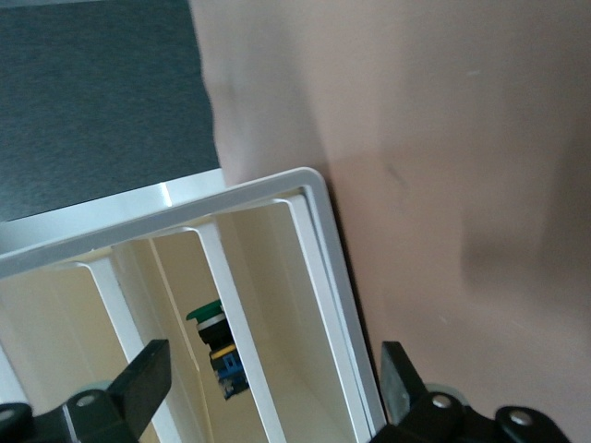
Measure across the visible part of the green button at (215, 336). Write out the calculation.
Physical size ~ 7.9 cm
Opposite edges: (201, 306), (241, 391)
Apparent size = sqrt((241 - 201)**2 + (391 - 306)**2) = 94 px
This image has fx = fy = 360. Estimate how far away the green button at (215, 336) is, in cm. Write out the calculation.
Distance = focal length * physical size / apparent size = 360 * 7.9 / 94 = 30.3 cm
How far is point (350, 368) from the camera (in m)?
0.281
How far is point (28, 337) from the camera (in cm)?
22.6
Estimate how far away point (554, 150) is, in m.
0.107
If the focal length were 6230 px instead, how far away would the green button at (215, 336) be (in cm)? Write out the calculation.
Distance = focal length * physical size / apparent size = 6230 * 7.9 / 94 = 523.6 cm
